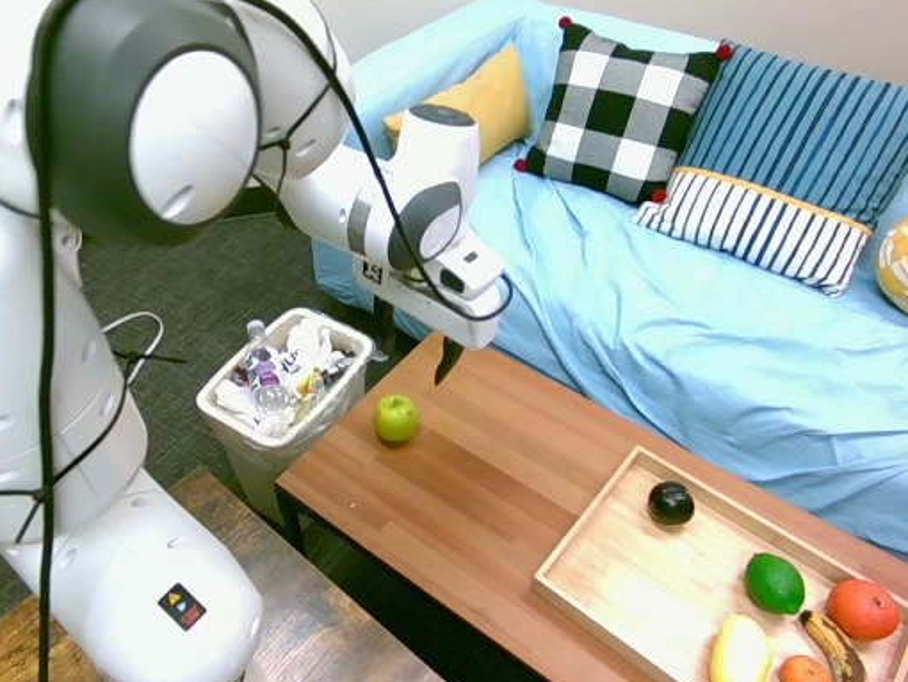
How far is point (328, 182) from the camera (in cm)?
67.3
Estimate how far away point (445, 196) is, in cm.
66.6
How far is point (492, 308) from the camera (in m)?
0.79
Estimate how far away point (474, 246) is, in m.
0.78
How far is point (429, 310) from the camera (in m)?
0.84
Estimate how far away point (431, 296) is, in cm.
82.2
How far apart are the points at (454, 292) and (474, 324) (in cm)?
4.4
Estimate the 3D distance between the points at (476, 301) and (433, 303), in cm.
7.0
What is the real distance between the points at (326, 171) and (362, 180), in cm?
3.9
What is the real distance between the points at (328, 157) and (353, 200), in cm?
18.0
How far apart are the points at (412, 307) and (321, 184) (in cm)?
22.7
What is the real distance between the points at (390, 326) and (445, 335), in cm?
9.4
